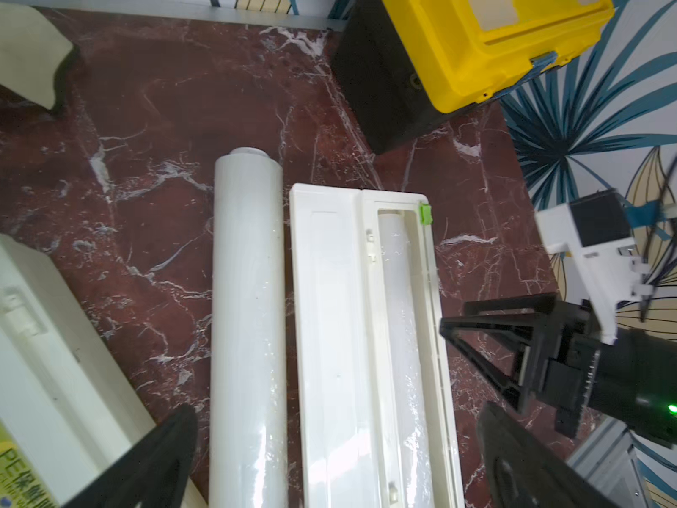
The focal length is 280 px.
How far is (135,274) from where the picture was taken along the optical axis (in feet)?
0.891

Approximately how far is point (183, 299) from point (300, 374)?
139mm

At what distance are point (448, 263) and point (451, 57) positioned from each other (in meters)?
0.261

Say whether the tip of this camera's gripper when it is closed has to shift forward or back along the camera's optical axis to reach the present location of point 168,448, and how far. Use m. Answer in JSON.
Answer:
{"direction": "back", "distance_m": 0.017}

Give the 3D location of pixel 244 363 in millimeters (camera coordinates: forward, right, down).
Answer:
(242, -80, 87)

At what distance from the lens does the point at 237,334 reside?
9.61 inches

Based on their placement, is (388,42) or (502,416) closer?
(502,416)

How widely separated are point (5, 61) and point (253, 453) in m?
0.358

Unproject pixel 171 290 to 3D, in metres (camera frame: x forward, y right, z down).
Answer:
(0.282, -0.167, 0.034)

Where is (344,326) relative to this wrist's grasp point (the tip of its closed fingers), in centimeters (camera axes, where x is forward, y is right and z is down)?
(17.7, 0.6, 1.4)

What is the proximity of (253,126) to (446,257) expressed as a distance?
320mm

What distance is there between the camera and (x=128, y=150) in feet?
0.933

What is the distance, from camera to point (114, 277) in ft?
0.867

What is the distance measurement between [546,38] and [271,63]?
12.35 inches

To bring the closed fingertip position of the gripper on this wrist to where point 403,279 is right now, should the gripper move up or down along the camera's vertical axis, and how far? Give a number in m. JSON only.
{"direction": "up", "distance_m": 0.023}

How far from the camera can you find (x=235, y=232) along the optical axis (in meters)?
0.260

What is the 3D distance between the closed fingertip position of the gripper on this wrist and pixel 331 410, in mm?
178

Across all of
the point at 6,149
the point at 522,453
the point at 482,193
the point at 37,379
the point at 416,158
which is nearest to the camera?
the point at 522,453

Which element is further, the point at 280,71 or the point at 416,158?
the point at 416,158

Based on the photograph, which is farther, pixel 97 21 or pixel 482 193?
pixel 482 193

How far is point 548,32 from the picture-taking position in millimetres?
305

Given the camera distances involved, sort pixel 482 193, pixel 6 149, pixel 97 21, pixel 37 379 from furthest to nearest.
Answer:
1. pixel 482 193
2. pixel 97 21
3. pixel 6 149
4. pixel 37 379

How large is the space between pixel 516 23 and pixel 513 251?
1.087ft

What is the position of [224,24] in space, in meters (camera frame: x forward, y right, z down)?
(0.347, -0.141, -0.265)

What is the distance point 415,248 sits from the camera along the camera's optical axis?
31.9cm

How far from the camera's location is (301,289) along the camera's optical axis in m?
0.262

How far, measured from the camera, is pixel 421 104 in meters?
0.291
